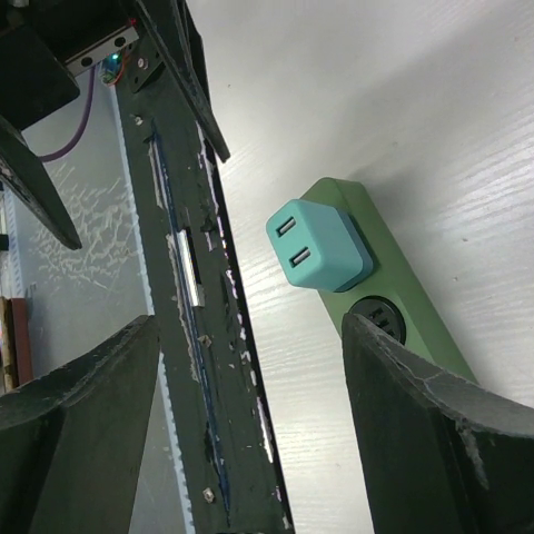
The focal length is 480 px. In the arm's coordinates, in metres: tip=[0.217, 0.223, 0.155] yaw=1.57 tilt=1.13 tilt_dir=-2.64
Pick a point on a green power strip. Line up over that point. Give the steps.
Green power strip: at (392, 284)
Spot straight below the gripper: (450, 306)
Gap right in the picture: about -0.018 m
Gap up in the picture: about 0.012 m
Picture right, in the arm's axes = (cos(yaw), sin(yaw)) = (cos(1.57), sin(1.57)) = (0.001, 1.000)
Picture up, in the arm's axes = (-sin(yaw), cos(yaw)) = (-1.000, 0.001)
Move = gap right * picture right + gap up * picture up = -0.018 * (0.001, 1.000) + 0.012 * (-1.000, 0.001) = (-0.012, -0.018) m
Target = tip + move = (0.217, 0.223) + (-0.012, -0.018) = (0.205, 0.205) m
Length of the move = sqrt((-0.012)^2 + (-0.018)^2) = 0.022 m
Lined up already (within 0.02 m)? 0.022 >= 0.02, so no
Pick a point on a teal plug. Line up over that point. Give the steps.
Teal plug: at (323, 255)
Spot straight below the gripper: (450, 306)
Gap right in the picture: about -0.027 m
Gap up in the picture: about 0.025 m
Picture right, in the arm's axes = (cos(yaw), sin(yaw)) = (cos(1.57), sin(1.57)) = (0.001, 1.000)
Picture up, in the arm's axes = (-sin(yaw), cos(yaw)) = (-1.000, 0.001)
Move = gap right * picture right + gap up * picture up = -0.027 * (0.001, 1.000) + 0.025 * (-1.000, 0.001) = (-0.025, -0.027) m
Target = tip + move = (0.217, 0.223) + (-0.025, -0.027) = (0.192, 0.196) m
Length of the move = sqrt((-0.025)^2 + (-0.027)^2) = 0.037 m
Lined up already (within 0.02 m)? 0.037 >= 0.02, so no
